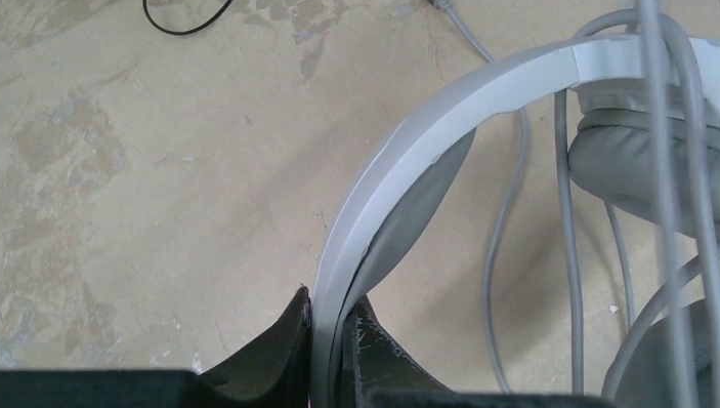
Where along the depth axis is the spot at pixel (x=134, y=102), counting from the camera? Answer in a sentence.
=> The spot at pixel (x=134, y=102) lies at roughly 340 mm from the camera.
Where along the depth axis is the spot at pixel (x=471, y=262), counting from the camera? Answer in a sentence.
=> The spot at pixel (x=471, y=262) lies at roughly 304 mm from the camera.
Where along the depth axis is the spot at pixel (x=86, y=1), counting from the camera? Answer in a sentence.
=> The spot at pixel (x=86, y=1) lies at roughly 357 mm from the camera.
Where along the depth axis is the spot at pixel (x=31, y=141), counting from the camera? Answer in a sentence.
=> The spot at pixel (x=31, y=141) lies at roughly 342 mm from the camera.
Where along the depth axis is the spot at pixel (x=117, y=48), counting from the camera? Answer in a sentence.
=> The spot at pixel (x=117, y=48) lies at roughly 349 mm from the camera.
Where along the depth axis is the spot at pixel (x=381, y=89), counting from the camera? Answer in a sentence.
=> The spot at pixel (x=381, y=89) lies at roughly 328 mm from the camera.
